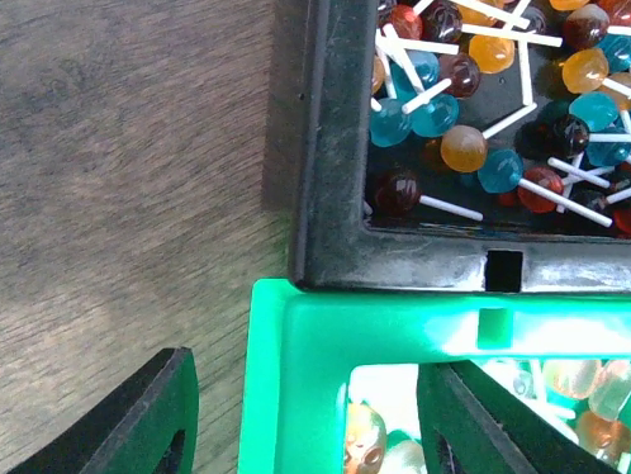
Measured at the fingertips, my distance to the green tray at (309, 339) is 2.0 centimeters.
